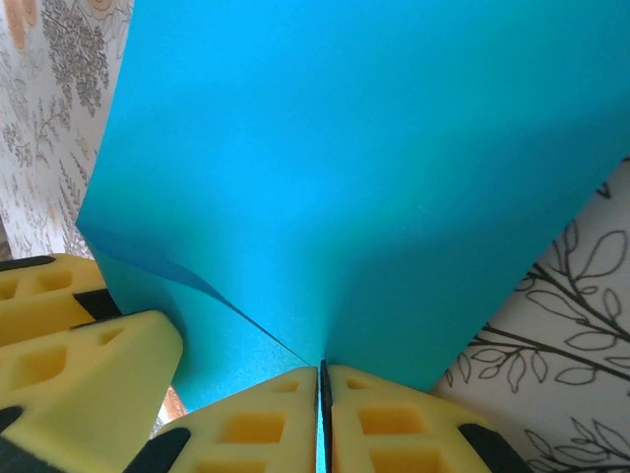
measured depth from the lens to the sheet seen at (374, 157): 6.7 cm
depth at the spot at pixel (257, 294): 9.5 cm
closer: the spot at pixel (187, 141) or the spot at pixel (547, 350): the spot at pixel (547, 350)
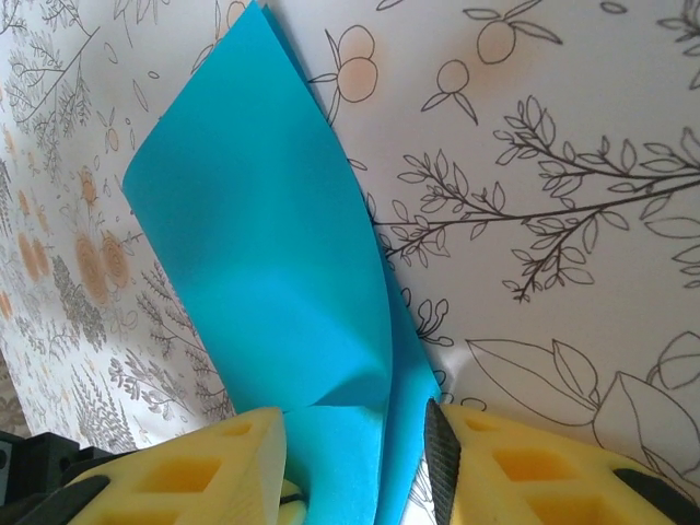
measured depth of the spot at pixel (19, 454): 15.2 cm
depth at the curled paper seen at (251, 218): 12.4 cm
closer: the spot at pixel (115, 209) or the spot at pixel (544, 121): the spot at pixel (544, 121)
